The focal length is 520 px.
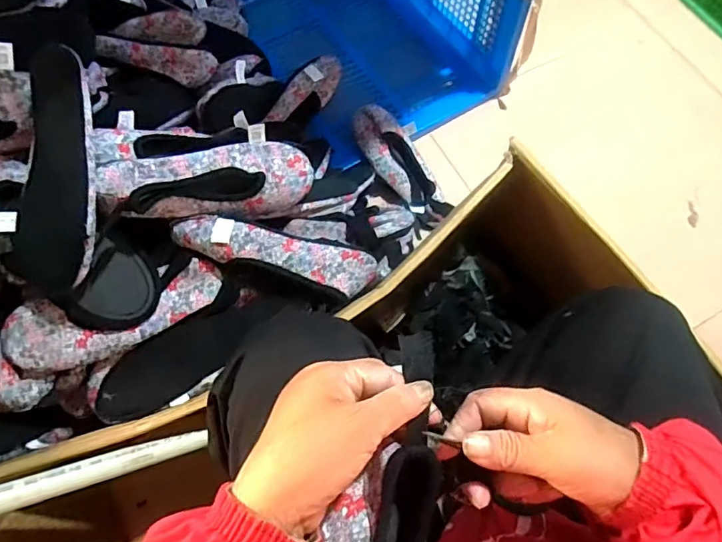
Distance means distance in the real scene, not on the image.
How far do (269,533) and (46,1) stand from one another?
26.65 inches

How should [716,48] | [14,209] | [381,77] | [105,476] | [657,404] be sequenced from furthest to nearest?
[716,48]
[381,77]
[14,209]
[105,476]
[657,404]

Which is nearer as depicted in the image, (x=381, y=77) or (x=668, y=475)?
(x=668, y=475)

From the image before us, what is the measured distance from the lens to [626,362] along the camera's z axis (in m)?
0.490

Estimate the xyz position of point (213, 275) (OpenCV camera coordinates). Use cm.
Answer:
(-18.5, 0.5, 67.1)

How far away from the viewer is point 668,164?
1133 mm

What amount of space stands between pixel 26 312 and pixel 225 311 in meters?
0.218

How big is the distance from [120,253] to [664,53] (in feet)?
3.964

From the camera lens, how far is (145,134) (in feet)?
2.109

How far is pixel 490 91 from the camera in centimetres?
107.2

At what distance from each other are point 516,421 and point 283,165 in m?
0.459

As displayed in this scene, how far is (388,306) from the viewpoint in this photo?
2.715 ft

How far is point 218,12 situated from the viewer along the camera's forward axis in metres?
1.050

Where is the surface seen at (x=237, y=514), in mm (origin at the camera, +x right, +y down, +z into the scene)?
(-62, 123, 273)

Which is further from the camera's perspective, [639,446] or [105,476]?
[105,476]

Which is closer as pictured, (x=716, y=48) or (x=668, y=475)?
(x=668, y=475)

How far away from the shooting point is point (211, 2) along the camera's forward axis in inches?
42.06

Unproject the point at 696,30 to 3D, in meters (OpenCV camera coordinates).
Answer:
(0.833, -0.598, 1.226)

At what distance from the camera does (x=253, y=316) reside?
0.695m

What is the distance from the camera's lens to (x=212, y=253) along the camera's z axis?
0.634 m

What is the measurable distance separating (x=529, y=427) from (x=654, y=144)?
1079mm

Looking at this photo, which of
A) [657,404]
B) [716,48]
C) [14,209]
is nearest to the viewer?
[657,404]

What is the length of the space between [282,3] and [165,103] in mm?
469
